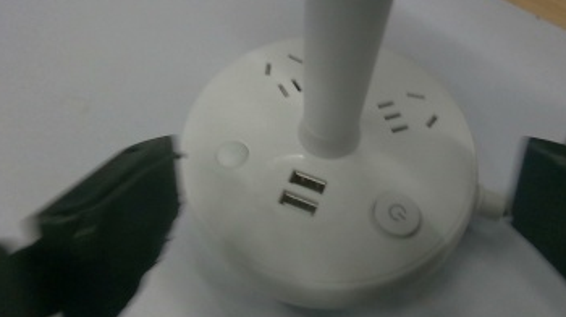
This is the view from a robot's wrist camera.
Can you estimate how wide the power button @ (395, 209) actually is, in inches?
0.6 inches

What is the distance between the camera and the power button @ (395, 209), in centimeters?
12.0 centimeters

